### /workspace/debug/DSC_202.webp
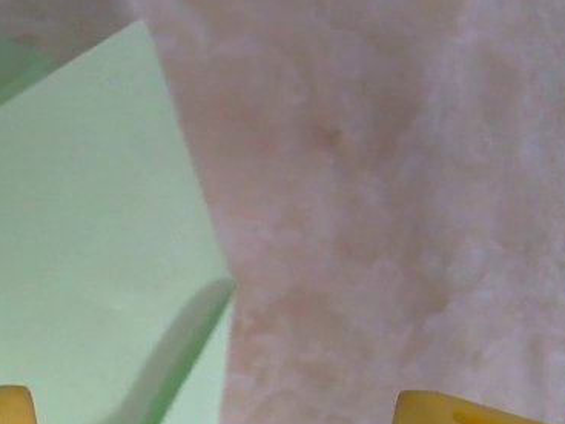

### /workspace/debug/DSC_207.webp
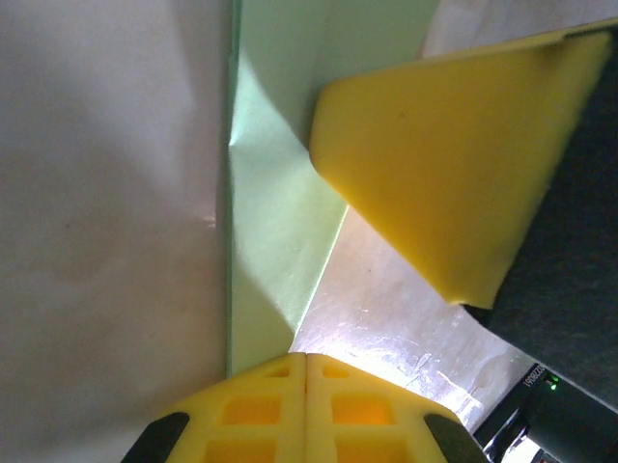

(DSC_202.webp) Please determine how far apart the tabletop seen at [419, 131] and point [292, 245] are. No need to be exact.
11 cm
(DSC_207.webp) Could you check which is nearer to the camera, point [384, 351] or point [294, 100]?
point [294, 100]
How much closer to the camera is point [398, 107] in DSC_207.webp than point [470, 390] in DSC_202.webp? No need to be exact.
29 cm
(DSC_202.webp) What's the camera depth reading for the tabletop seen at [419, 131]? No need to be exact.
31 cm
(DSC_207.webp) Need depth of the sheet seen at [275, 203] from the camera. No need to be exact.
7 cm
